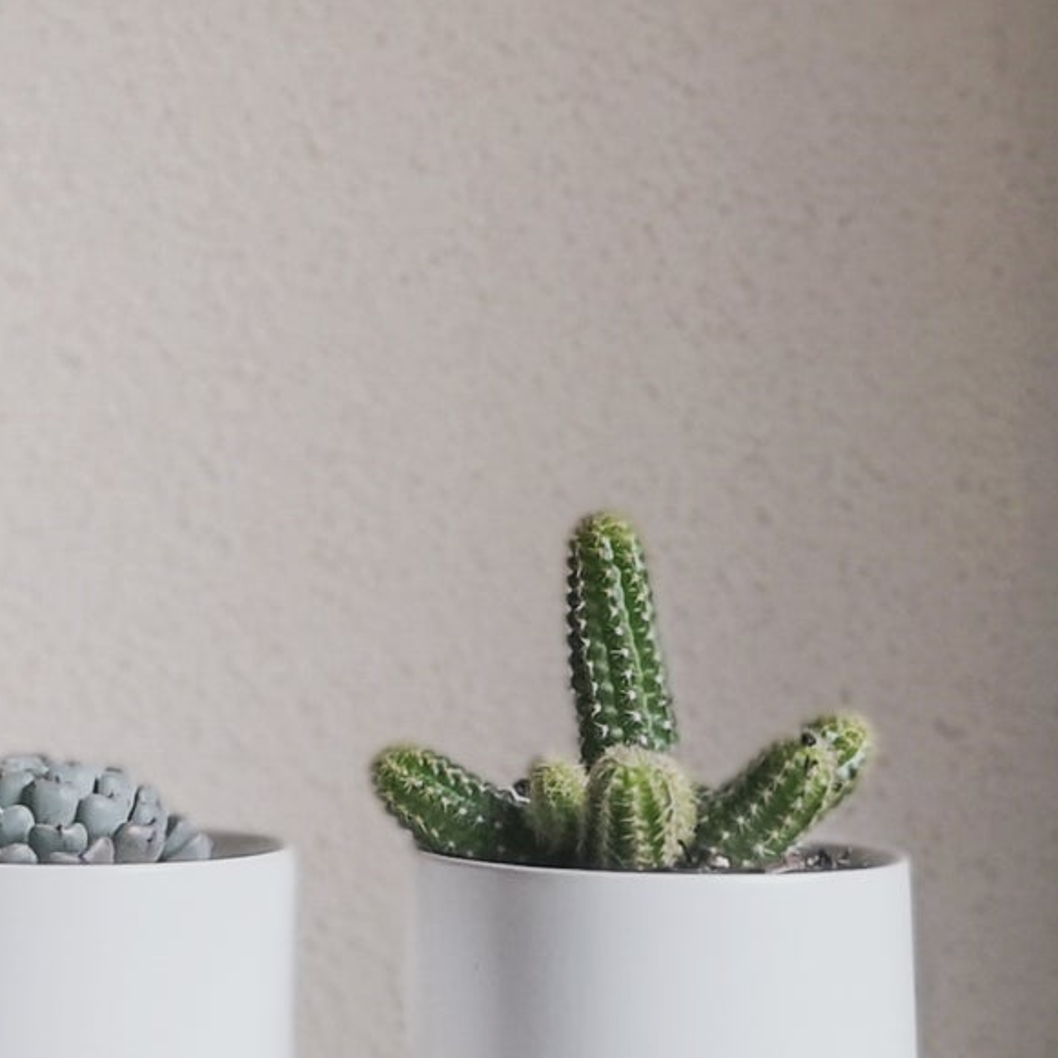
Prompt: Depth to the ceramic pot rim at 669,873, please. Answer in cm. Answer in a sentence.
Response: Seen from the camera, the ceramic pot rim at 669,873 lies at a depth of 63.0 cm.

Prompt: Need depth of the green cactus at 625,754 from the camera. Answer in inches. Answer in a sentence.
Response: The camera is separated from the green cactus at 625,754 by 25.2 in.

